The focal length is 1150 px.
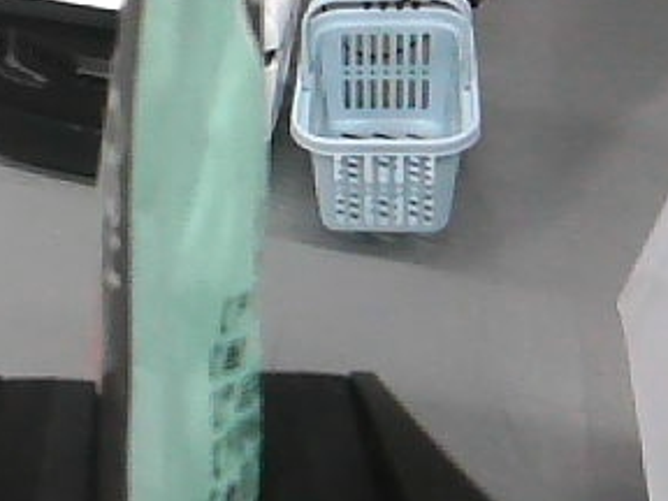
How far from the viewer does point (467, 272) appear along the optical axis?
1.66m

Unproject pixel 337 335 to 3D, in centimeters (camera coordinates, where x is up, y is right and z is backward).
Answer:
(-11.1, 0.4, -153.8)

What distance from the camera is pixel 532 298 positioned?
5.404ft

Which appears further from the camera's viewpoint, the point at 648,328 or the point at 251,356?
the point at 648,328

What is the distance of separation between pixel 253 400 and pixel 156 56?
2.9 centimetres

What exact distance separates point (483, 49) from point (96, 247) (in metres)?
0.85

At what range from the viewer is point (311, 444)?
0.349 ft

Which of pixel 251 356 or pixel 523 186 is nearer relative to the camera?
pixel 251 356

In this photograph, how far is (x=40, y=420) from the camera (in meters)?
0.10

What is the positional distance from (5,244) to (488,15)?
1049mm

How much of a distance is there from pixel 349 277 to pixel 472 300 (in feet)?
0.55

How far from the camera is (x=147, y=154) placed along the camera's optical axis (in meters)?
0.08

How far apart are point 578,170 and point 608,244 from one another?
6.51 inches

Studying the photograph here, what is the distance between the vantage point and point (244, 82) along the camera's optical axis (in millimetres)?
87

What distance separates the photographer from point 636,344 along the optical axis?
1.09 meters

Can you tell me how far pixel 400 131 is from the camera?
5.516ft

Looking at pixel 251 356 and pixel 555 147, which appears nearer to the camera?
pixel 251 356

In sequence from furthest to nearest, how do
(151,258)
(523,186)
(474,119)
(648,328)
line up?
(523,186), (474,119), (648,328), (151,258)

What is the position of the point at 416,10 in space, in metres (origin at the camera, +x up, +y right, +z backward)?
(0.327, 0.112, -1.569)

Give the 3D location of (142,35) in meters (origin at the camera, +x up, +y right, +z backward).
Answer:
(0.016, -0.014, -0.086)

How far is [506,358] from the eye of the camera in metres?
1.56

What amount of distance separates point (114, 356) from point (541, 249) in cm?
166.3

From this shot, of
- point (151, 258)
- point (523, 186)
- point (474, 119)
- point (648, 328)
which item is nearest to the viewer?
point (151, 258)
